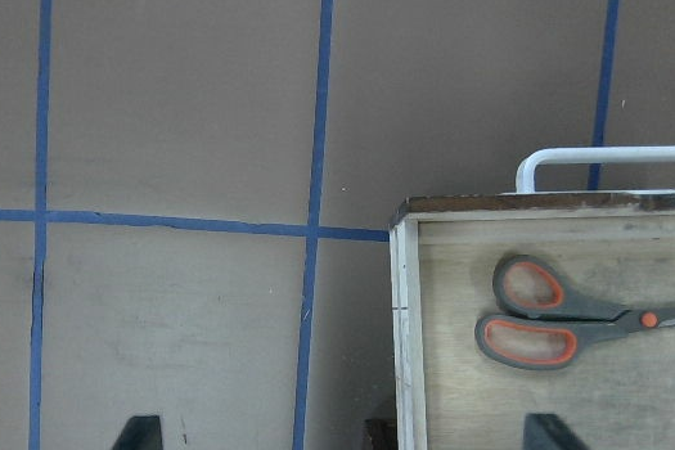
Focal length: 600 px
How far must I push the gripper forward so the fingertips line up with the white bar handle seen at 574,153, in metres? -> ~0.253 m.
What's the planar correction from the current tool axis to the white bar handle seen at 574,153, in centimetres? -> 16.1 cm right, 6.7 cm up.
